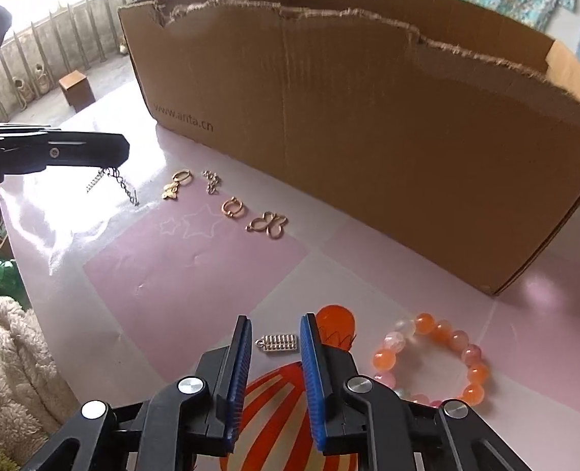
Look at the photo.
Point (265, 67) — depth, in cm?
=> 14.3 cm
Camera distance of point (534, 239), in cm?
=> 10.8 cm
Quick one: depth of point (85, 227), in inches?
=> 7.2 in
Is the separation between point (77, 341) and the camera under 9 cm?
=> no
